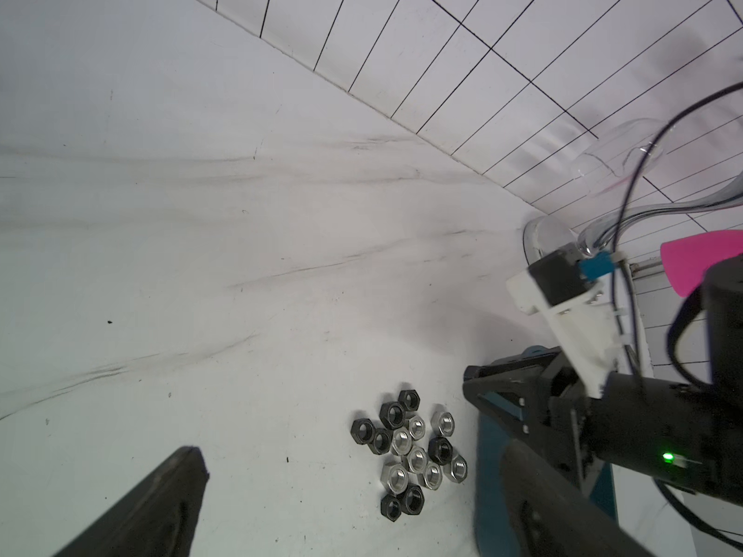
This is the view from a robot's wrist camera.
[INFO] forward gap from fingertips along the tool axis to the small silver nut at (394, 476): 5.3 in
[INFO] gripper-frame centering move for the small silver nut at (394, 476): right by 2.2 in; down by 8.7 in
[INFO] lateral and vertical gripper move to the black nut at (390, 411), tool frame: right by 2.1 in; down by 6.8 in
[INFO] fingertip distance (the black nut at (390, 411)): 9.7 in
